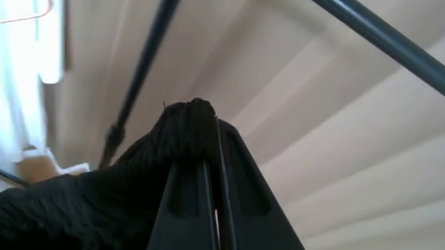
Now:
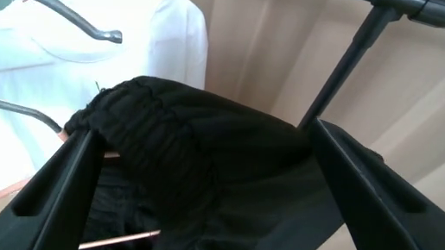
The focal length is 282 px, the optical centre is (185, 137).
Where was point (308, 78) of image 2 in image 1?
[180, 28]
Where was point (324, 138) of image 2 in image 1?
moved
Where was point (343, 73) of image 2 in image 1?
[166, 3]
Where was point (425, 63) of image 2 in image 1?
[287, 32]
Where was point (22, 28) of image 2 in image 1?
out of view
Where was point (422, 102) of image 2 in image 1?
[283, 74]
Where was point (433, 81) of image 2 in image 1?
[292, 53]
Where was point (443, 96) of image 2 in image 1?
[300, 71]
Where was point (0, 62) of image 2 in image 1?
out of view
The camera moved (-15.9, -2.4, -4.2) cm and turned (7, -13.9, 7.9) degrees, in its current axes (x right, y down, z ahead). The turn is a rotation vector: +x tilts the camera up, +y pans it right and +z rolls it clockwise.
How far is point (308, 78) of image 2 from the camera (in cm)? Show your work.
Same point in image 1: (180, 28)
Lens distortion: small
Corrected for the turn = (180, 28) rotated by (-7, 13.9, -7.9) degrees = (236, 61)
Shift in x = 236 - 308 = -72 px
Pixels from centre = 236 - 185 = 51 px
Depth = (focal length × move right - pixels from centre × move ahead) / shift = (282 × (-15.9) - 51 × (-4.2)) / (-72) = (-4483.8 - (-214.2)) / (-72) = -4269.6 / (-72) = 59.3 cm
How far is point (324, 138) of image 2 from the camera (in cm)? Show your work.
Same point in image 1: it moved, so can't triangulate
Estimated depth ≈ 13.0 cm
